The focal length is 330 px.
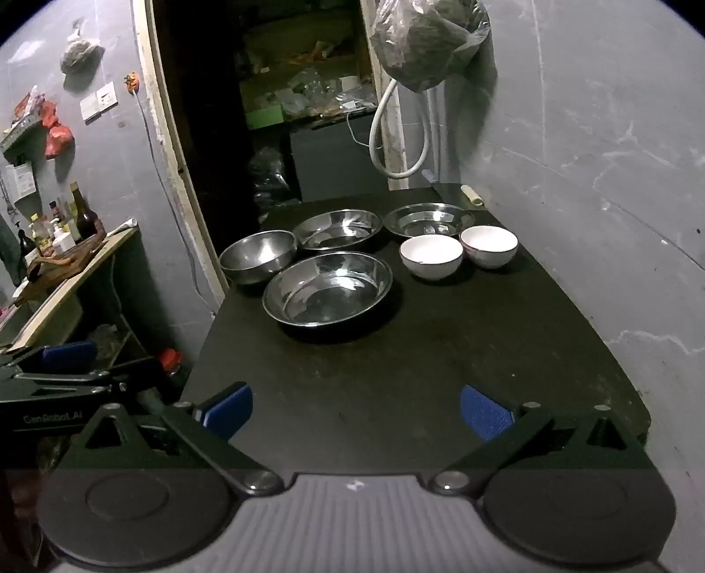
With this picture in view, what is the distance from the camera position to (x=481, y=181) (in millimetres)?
622

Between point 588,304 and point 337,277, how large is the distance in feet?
1.11

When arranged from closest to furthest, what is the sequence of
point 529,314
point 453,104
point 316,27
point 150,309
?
point 529,314
point 453,104
point 150,309
point 316,27

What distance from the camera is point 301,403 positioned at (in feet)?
0.99

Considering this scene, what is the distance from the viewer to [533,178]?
0.41 meters

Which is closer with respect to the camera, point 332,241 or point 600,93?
point 600,93

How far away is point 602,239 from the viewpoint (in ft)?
0.93

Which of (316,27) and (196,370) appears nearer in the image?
(196,370)

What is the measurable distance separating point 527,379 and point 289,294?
1.026 ft

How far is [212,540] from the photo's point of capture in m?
0.04

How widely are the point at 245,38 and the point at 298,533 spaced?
2.45m

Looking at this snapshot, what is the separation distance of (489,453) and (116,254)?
142.1 cm

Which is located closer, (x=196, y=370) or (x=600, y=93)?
(x=600, y=93)

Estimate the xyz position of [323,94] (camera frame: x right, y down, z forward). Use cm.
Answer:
(-23.4, -142.0, 186.4)

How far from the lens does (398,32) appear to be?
438 mm

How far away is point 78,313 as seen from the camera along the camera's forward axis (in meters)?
0.80

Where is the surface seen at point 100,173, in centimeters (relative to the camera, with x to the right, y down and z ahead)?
(-95.5, -49.0, 85.5)

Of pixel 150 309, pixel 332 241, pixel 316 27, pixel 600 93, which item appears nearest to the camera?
pixel 600 93

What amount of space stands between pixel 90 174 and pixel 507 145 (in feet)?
4.39

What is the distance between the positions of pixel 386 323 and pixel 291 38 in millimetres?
2190

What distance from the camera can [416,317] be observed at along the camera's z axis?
0.38 metres

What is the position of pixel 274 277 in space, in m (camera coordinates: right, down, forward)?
(-0.121, -0.042, 0.465)

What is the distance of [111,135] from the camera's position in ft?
2.57
